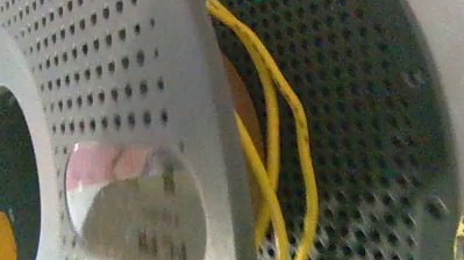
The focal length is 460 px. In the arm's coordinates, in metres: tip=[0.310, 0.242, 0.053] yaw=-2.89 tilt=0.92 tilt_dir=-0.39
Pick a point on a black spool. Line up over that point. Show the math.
Black spool: pixel (94, 15)
Where the gripper would land: (234, 235)
Error right in the image ≈ -0.007 m
Error up in the image ≈ 0.044 m
Image right, in the arm's axes = (cos(yaw), sin(yaw)) = (cos(-2.89), sin(-2.89)) = (-0.969, -0.249)
Image up, in the arm's axes = (-sin(yaw), cos(yaw)) = (0.249, -0.969)
Move = error right · image right + error up · image up = -0.007 · (-0.969, -0.249) + 0.044 · (0.249, -0.969) = (0.018, -0.041) m
Goal = tip + move = (0.310, 0.242) + (0.018, -0.041) = (0.328, 0.201) m
Distance to move = √(0.018² + (-0.041)²) = 0.045 m
Lined up to begin with (within 0.02 m)? 0.045 ≥ 0.02, so no
